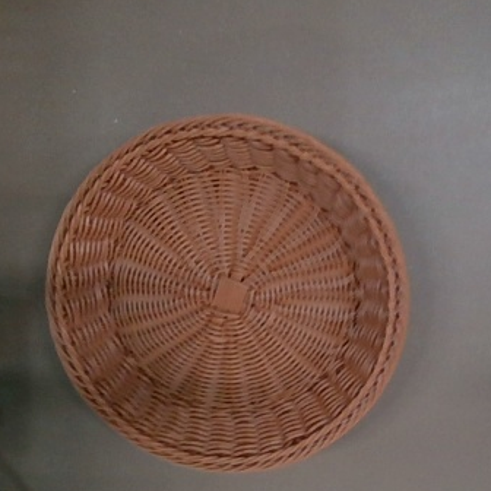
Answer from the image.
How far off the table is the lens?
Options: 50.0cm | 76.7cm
50.0cm
